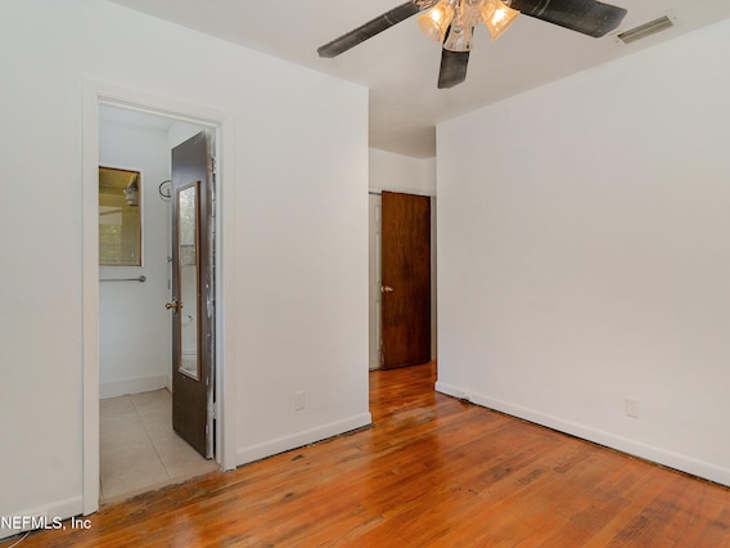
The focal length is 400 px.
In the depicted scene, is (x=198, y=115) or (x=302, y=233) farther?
(x=302, y=233)

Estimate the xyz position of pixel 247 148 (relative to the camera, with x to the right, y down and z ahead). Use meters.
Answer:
(-0.77, -0.81, 2.61)

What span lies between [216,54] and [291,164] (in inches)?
30.9

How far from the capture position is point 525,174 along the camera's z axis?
11.1ft

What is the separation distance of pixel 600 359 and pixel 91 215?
3.37m

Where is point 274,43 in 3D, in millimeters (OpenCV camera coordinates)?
(-574, -1460, 2537)

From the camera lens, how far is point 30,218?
1923 mm

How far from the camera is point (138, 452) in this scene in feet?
8.98

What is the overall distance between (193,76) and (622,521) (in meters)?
3.39

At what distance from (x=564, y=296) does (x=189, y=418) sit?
116 inches

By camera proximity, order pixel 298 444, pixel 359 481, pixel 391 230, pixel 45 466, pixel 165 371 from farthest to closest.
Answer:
pixel 391 230
pixel 165 371
pixel 298 444
pixel 359 481
pixel 45 466

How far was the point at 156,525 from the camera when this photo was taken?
1980 mm

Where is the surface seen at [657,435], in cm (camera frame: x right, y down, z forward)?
(191, 105, 265)

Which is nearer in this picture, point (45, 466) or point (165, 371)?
point (45, 466)

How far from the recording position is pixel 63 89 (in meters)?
2.00

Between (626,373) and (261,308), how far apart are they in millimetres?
2540

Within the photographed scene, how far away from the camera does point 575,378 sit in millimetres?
3072

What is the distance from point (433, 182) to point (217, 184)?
139 inches

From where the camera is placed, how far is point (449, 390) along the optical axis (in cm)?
398

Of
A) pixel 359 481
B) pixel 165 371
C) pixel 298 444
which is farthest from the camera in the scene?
pixel 165 371

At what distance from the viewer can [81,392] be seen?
6.72 feet

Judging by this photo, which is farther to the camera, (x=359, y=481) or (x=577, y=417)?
(x=577, y=417)

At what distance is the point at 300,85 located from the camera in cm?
286
